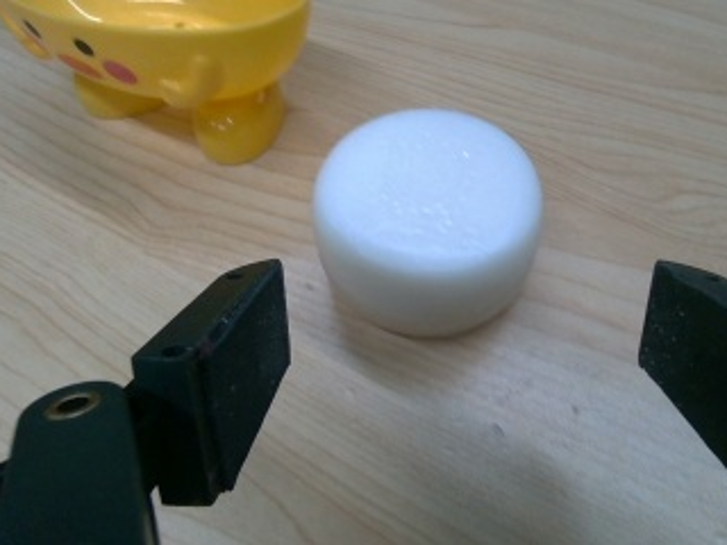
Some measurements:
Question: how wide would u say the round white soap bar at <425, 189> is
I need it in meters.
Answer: Roughly 0.059 meters

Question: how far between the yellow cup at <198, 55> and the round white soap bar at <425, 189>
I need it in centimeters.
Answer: Roughly 7.9 centimeters

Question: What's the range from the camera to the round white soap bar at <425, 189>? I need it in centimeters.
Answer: Roughly 13.1 centimeters

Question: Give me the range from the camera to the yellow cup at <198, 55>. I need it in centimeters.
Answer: Roughly 14.3 centimeters

